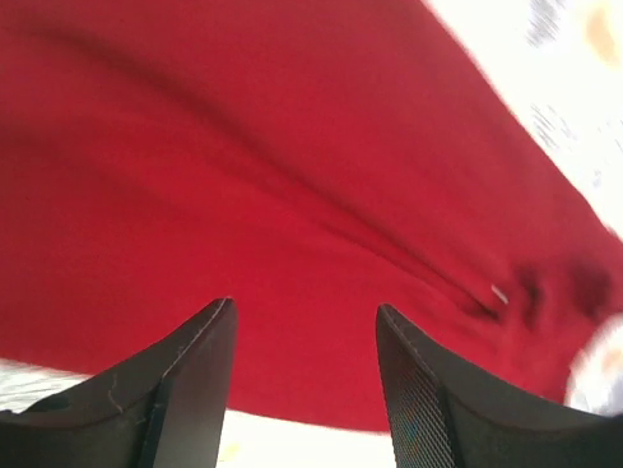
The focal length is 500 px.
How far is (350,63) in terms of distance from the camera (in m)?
0.247

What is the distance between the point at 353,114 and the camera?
0.256m

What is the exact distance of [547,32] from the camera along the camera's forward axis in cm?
32.9

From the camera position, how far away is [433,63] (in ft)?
0.892

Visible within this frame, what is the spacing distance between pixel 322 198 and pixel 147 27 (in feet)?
0.377

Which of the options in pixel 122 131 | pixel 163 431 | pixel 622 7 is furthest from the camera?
pixel 622 7

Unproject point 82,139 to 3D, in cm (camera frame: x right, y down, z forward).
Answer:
(-8.5, -3.5, 18.4)

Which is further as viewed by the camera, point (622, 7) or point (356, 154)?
point (622, 7)

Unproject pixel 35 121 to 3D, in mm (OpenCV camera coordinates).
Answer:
(-97, -39, 174)

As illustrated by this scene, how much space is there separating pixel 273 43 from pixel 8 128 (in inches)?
4.39

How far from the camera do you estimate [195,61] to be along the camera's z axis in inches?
7.92

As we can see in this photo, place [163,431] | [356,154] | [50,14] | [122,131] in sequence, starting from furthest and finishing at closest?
[356,154] → [122,131] → [50,14] → [163,431]

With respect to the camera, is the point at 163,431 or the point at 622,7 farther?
the point at 622,7

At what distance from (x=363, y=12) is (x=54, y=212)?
0.534 feet

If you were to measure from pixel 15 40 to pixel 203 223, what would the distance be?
9.9 cm

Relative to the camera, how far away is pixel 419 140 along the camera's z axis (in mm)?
289

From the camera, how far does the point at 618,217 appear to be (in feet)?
1.591

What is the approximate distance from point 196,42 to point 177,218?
0.238 feet

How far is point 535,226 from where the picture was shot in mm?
392

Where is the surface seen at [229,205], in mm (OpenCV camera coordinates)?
(-37, -13, 230)

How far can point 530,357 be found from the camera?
0.449m

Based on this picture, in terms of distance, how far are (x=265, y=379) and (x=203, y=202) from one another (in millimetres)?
118

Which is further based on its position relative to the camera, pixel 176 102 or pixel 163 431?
pixel 176 102
